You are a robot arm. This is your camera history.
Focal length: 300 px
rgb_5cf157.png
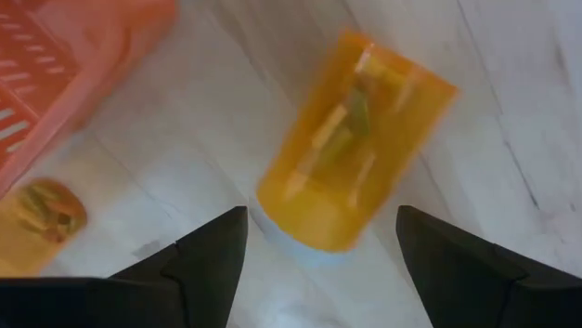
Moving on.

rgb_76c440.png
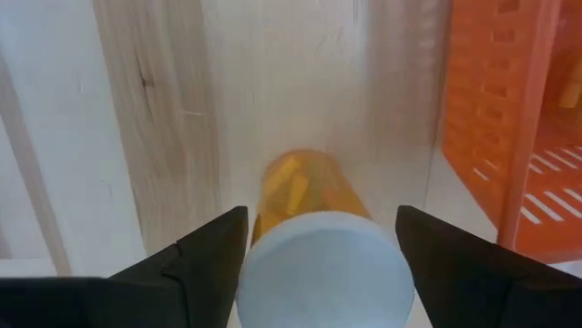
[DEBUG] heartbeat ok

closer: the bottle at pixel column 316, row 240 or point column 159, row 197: bottle at pixel column 316, row 240
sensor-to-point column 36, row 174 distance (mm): 127
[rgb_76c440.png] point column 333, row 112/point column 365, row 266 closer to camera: point column 365, row 266
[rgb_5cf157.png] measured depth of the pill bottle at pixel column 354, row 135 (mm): 116
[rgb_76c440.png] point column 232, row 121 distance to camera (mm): 124
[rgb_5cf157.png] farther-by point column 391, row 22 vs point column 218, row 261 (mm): 24
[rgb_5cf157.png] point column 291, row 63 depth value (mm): 112
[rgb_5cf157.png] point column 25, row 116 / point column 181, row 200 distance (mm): 75
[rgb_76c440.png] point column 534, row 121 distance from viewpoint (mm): 69
